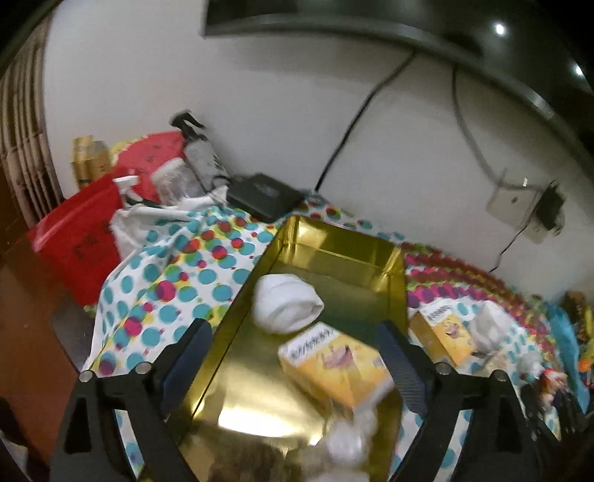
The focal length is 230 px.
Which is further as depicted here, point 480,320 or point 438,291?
point 438,291

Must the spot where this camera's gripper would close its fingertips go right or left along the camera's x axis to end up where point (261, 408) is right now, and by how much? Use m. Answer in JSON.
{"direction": "left", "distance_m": 0.027}

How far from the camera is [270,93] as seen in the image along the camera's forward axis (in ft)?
1.06

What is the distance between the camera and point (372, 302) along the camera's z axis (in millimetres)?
264

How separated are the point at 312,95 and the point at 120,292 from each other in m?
0.41

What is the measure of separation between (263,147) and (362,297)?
12.73 inches

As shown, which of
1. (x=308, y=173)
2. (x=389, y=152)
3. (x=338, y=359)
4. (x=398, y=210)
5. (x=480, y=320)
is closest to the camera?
(x=338, y=359)

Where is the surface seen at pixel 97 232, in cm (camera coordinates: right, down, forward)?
(-29.3, -3.5, 24.7)

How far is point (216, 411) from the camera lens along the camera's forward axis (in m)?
0.15

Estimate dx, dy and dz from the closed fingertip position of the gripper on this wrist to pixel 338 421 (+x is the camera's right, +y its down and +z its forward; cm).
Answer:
(3.4, 8.9, 0.5)

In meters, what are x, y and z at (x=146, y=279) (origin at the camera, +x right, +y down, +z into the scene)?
(-0.188, 0.030, 0.249)

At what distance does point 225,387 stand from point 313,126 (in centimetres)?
38.6

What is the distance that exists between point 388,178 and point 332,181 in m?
0.10

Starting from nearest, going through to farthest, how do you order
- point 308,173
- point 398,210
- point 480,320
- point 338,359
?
point 338,359
point 480,320
point 398,210
point 308,173

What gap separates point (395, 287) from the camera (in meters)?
0.25

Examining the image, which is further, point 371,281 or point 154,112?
point 154,112

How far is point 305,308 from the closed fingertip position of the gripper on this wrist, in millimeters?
71

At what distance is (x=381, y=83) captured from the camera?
229mm

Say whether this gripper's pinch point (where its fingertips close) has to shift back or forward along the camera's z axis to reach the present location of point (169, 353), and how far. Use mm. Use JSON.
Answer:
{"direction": "back", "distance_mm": 55}

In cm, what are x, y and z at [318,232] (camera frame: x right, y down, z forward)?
(3.4, -3.1, 29.6)

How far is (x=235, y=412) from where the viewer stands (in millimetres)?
159

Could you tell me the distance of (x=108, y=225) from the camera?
0.867ft

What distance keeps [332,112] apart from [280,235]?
224 millimetres

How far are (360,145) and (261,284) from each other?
27.3cm

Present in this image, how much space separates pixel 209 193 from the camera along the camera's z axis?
365 mm

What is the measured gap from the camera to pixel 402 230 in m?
0.39

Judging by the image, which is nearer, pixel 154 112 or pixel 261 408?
pixel 261 408
